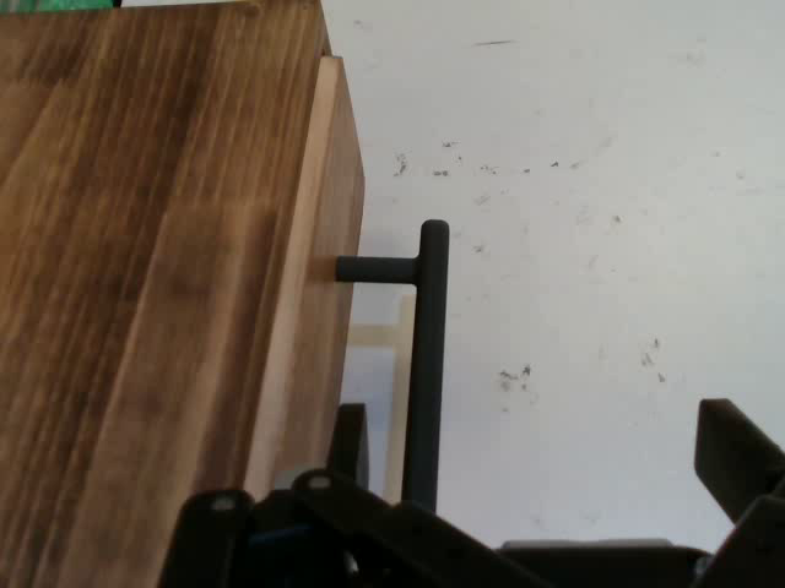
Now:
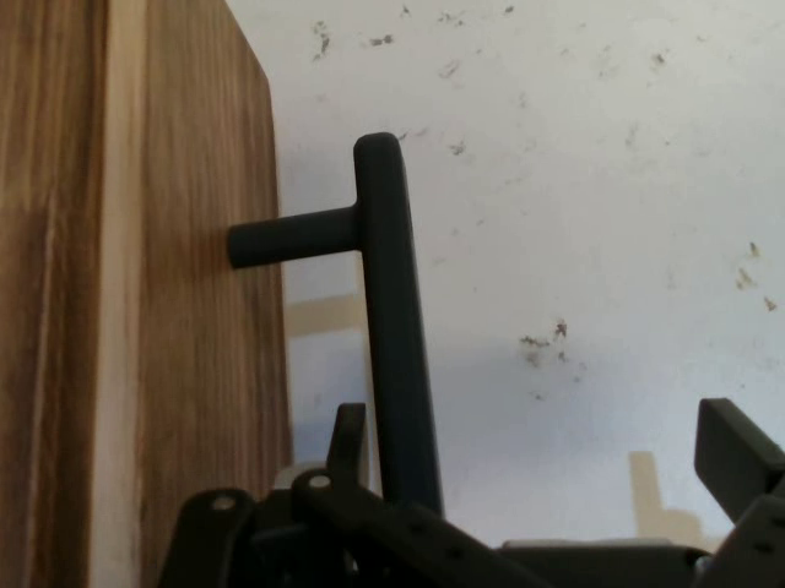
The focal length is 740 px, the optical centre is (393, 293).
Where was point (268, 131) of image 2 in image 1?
[359, 213]
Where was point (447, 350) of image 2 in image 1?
[450, 372]
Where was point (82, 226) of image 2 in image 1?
[289, 226]
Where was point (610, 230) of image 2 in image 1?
[568, 316]
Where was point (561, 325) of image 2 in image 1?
[527, 367]
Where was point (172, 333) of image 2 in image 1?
[313, 296]
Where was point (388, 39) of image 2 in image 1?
[445, 173]
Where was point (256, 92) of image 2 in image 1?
[359, 187]
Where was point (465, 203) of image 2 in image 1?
[478, 283]
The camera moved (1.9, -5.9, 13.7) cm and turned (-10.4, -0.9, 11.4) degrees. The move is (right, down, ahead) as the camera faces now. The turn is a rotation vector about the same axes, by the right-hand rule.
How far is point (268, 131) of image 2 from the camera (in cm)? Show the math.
Same point in image 1: (359, 213)
Lens distortion: small
Without the rotation = (359, 213) rotated by (10.4, 0.9, -11.4) degrees = (340, 81)
Disparity in x = 340 - 268 = 72 px
Pixels from centre = 340 - 393 = -53 px
Depth = (focal length × move right - pixels from centre × move ahead) / disparity = (740 × 1.9 - (-53) × 13.7) / 72 = (1406 - (-726.1)) / 72 = 2132.1 / 72 = 29.6 cm
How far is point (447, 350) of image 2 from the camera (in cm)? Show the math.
Same point in image 1: (450, 372)
Lens distortion: small
Without the rotation = (450, 372) rotated by (10.4, 0.9, -11.4) degrees = (463, 224)
Disparity in y = 224 - 350 = -126 px
Pixels from centre = 224 - 293 = -69 px
Depth = (focal length × move down - pixels from centre × move ahead) / disparity = (740 × (-5.9) - (-69) × 13.7) / (-126) = (-4366 - (-945.3)) / (-126) = -3420.7 / (-126) = 27.1 cm
